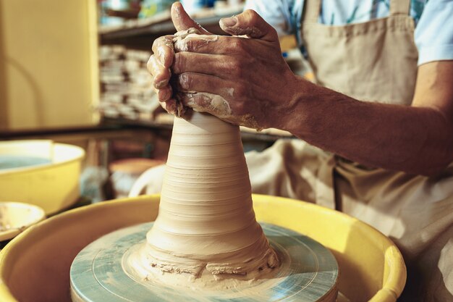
> What distance is the tall clay form @ (207, 206) from the camera at in cm? No need to be exact.
about 69 cm
